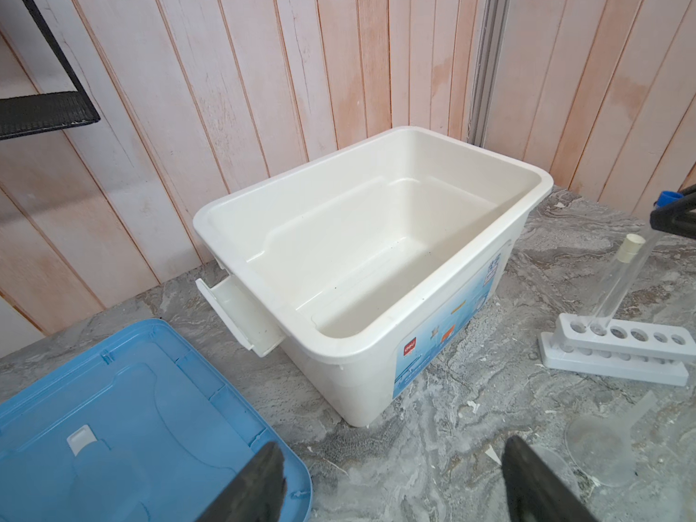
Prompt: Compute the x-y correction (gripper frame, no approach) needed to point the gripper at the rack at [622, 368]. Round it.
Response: Shift 27 cm right and 16 cm down.

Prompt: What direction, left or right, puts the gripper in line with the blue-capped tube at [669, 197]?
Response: Pretty sure it's right.

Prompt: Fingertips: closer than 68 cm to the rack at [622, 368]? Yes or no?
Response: yes

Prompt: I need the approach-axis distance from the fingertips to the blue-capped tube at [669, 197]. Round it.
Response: I'd say 20 cm.

